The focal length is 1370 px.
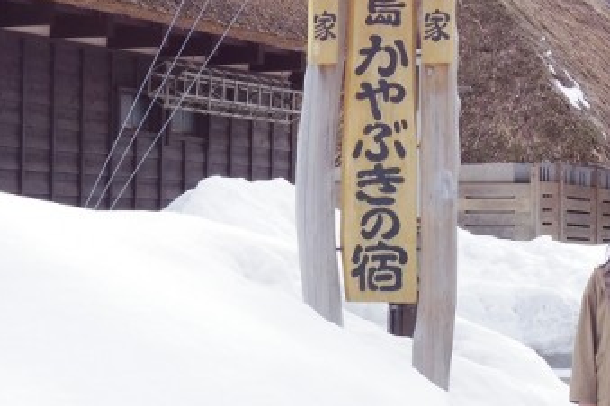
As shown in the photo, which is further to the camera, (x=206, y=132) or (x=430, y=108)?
(x=206, y=132)

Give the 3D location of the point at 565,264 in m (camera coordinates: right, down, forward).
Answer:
(2.58, 0.61, 13.59)

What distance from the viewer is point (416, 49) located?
600cm

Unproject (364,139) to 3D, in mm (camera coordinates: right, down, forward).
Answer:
(258, -278, 5957)

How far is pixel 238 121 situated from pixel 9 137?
3.92 m

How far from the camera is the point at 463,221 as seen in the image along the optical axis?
57.8ft

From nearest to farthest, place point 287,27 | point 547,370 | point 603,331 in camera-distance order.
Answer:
point 603,331 < point 547,370 < point 287,27

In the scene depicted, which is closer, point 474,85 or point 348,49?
point 348,49

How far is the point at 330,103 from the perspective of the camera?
235 inches

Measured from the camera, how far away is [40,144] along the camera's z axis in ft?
41.2

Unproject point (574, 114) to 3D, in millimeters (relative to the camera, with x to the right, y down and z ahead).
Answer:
(3266, -1079, 16617)

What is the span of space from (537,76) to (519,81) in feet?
0.81

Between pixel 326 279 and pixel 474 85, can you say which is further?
pixel 474 85

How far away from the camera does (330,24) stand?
5966 mm

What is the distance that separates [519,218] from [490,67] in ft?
6.58

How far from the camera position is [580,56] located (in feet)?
62.6

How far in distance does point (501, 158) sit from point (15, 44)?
6.91 m

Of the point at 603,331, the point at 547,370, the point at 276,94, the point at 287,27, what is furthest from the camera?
the point at 276,94

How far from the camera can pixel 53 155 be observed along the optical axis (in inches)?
498

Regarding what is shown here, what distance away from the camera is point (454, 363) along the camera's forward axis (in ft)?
21.3

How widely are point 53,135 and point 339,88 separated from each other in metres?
7.13

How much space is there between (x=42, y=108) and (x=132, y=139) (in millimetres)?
1092

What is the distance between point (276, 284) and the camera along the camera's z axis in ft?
20.5
